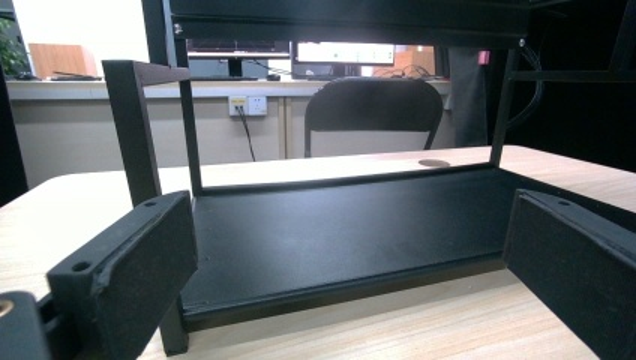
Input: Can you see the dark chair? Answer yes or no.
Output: yes
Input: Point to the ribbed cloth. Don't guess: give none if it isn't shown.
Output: none
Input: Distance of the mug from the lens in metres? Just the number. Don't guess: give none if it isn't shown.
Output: none
